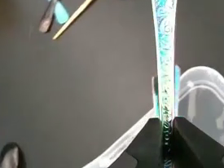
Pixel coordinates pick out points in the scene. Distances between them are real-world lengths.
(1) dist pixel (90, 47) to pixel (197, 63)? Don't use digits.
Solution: one hundred forty-four millimetres
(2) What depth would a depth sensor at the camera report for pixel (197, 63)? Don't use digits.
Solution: three hundred twelve millimetres
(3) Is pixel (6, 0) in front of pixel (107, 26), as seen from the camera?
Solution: no
